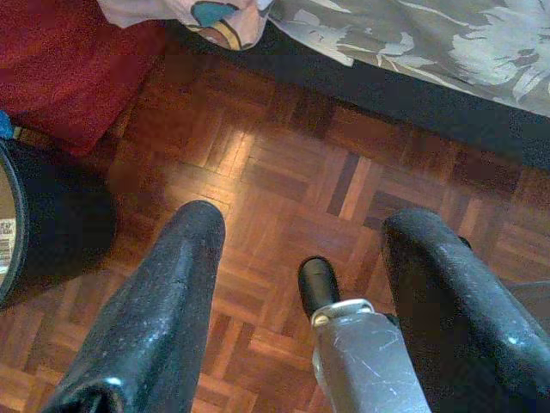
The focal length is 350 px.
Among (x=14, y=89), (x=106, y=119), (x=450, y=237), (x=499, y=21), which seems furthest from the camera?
(x=106, y=119)

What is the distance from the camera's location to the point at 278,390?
70.2 centimetres

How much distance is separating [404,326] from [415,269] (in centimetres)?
1.5

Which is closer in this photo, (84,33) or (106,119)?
(84,33)

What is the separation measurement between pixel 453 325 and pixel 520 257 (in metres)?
0.749

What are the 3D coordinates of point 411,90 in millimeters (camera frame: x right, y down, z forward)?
(195, -169, 502)

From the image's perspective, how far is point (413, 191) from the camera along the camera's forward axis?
67.9 centimetres

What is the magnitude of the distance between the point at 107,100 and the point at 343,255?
523 mm

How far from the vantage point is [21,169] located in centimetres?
43.6

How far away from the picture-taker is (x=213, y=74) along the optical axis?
0.688m

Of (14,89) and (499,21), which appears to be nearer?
(499,21)

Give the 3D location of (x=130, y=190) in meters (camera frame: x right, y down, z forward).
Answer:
(-0.292, -0.035, 0.705)

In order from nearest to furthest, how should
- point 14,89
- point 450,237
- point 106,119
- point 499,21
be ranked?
point 450,237 → point 499,21 → point 14,89 → point 106,119

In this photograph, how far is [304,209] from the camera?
688mm

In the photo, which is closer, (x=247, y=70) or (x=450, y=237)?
(x=450, y=237)

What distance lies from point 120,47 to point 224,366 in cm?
61.7

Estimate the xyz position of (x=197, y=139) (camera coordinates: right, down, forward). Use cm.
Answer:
(-15.5, -13.5, 69.4)

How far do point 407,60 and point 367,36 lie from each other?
0.062 meters

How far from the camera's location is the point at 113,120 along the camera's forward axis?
67.5 cm

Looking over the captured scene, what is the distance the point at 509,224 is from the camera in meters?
0.670

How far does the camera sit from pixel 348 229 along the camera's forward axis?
688mm

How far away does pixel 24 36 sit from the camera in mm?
438

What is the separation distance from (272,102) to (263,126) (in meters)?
0.049
